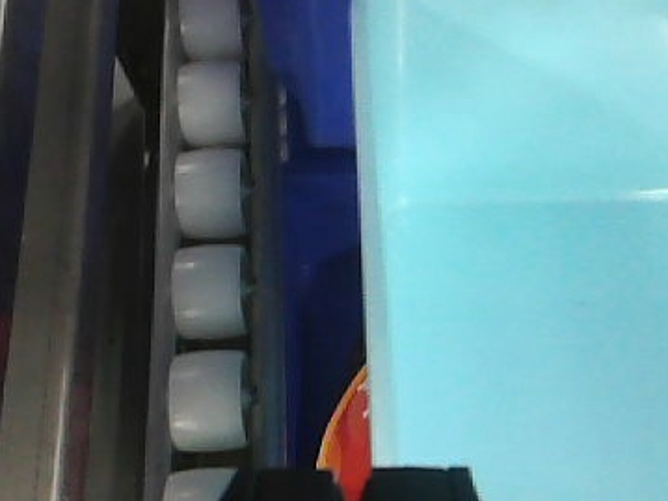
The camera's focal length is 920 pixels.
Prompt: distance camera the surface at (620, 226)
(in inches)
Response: Its depth is about 11.9 in.

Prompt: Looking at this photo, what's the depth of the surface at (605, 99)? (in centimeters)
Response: It's roughly 26.1 cm from the lens.

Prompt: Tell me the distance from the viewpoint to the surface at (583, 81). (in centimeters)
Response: The depth is 25.4 cm.

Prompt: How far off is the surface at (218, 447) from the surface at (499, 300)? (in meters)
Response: Best guess: 0.100 m.

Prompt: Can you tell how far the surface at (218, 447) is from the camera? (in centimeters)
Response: About 29.1 cm from the camera.

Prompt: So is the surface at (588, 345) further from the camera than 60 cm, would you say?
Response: no

